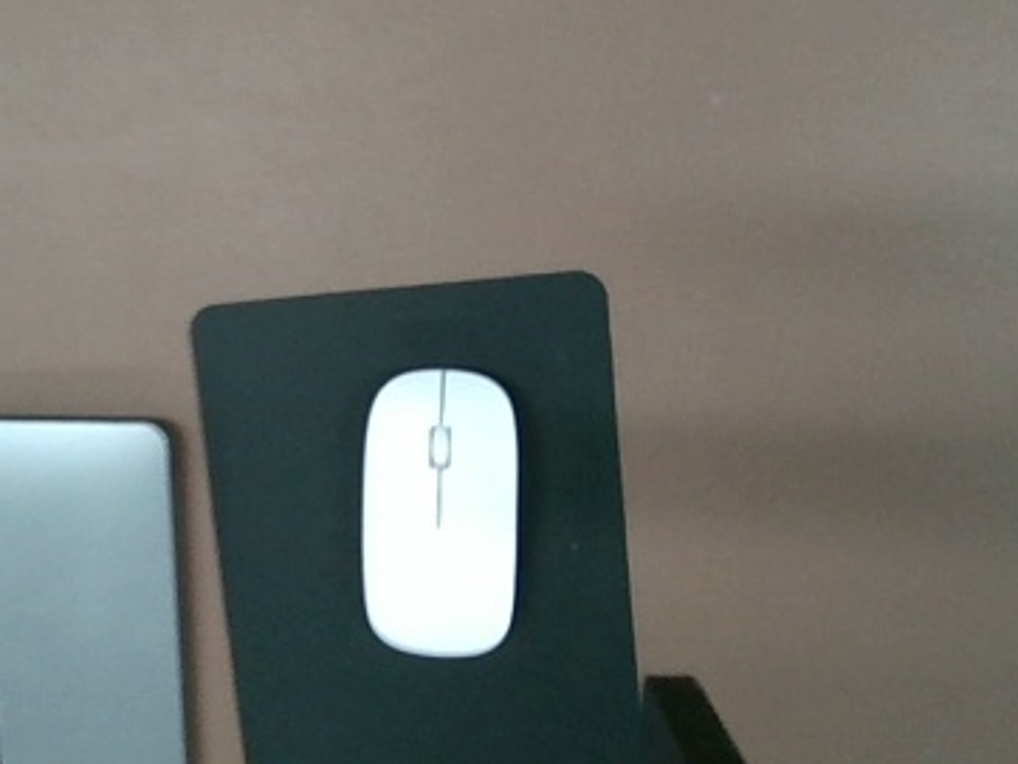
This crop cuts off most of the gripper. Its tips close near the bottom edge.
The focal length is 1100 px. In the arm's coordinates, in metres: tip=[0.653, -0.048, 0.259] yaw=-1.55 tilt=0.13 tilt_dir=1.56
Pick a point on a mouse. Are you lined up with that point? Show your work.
Mouse: pixel (441, 511)
Spot straight below the gripper: (444, 429)
Error right in the picture ≈ -0.002 m
Error up in the picture ≈ -0.032 m
Picture right, in the arm's axes = (cos(yaw), sin(yaw)) = (cos(-1.55), sin(-1.55)) = (0.021, -1.000)
Picture up, in the arm's axes = (-sin(yaw), cos(yaw)) = (1.000, 0.021)
Move = error right × picture right + error up × picture up = -0.002 × (0.021, -1.000) + (-0.032) × (1.000, 0.021) = (-0.032, 0.001) m
New position = tip + move = (0.653, -0.048) + (-0.032, 0.001) = (0.621, -0.047) m
Length of the move = √((-0.032)² + 0.001²) = 0.032 m
Lined up (within 0.02 m)? 0.032 ≥ 0.02, so no
